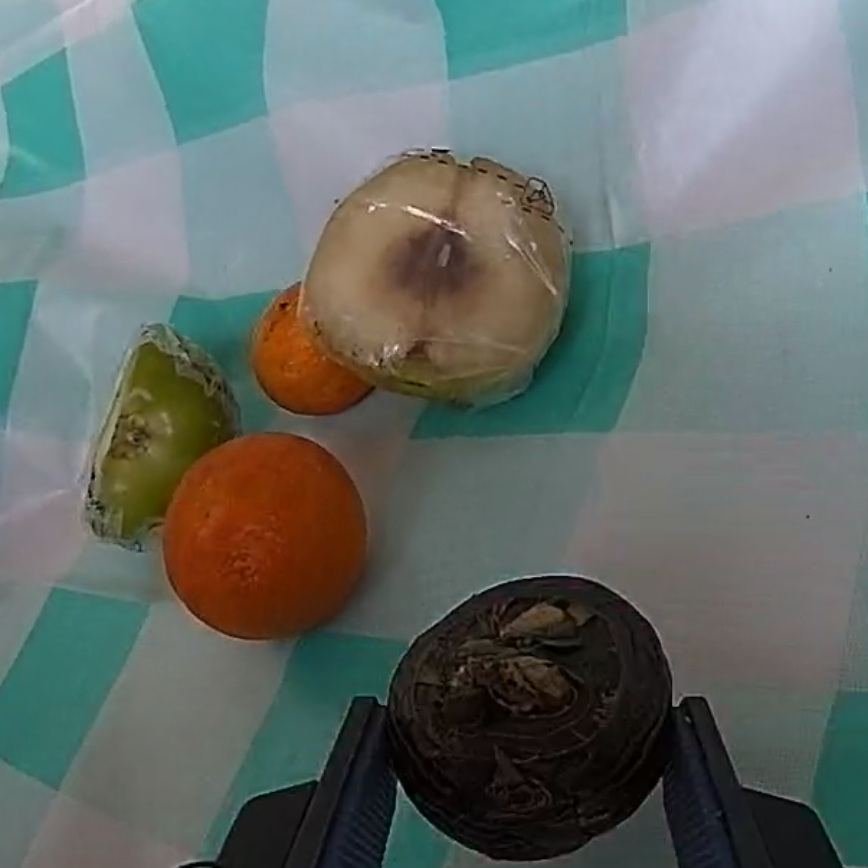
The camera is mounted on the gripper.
In a Cartesian frame with y pointing up over the image, would subtracting the y of the small dark wrinkled fruit @ (527, 706) from the y of the orange @ (264, 523) give a positive or negative number? Format: JSON
=> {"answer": "positive"}
From the camera, which is not to the right of the other, the orange @ (264, 523) or the small dark wrinkled fruit @ (527, 706)? Format: JSON
=> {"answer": "the orange"}
If one sentence says the orange @ (264, 523) is not left of centre and another says the orange @ (264, 523) is not right of centre, which sentence is correct, the second or the first? Format: JSON
=> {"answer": "the second"}
Compared with the small dark wrinkled fruit @ (527, 706), does the orange @ (264, 523) have more room between it and the photo's bottom edge? Format: JSON
=> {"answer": "yes"}
